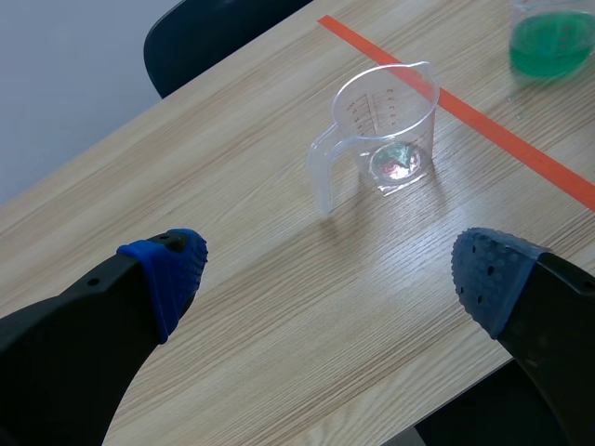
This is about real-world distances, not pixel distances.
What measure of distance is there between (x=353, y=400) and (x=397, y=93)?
0.279m

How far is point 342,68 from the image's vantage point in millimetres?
495

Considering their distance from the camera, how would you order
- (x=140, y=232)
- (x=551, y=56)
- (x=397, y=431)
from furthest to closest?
(x=140, y=232) → (x=551, y=56) → (x=397, y=431)

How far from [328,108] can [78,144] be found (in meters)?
0.586

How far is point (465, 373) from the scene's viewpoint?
10.57 inches

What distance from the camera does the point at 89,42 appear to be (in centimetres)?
80.2

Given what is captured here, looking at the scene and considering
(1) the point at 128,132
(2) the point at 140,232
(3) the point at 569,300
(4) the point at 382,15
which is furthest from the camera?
(1) the point at 128,132

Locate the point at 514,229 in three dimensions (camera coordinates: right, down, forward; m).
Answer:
(0.183, -0.001, 0.309)

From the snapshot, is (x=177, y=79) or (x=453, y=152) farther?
(x=177, y=79)

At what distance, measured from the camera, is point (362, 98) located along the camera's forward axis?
1.179 feet

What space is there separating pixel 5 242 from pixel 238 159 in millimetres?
399

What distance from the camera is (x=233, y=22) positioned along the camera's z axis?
623mm

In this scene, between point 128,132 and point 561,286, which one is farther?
point 128,132

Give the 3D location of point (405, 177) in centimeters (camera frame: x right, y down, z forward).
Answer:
(10.4, -5.3, 35.9)

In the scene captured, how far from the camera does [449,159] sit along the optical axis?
1.198ft

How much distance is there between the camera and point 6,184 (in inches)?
24.95

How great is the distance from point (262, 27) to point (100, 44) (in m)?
0.443

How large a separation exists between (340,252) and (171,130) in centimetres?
35.7

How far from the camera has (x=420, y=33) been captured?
47.7cm

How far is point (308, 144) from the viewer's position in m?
0.444

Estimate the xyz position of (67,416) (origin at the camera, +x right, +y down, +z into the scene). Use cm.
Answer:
(-4.5, 3.6, 7.0)

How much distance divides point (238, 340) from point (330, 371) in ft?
0.310

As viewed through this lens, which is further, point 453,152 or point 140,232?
point 140,232
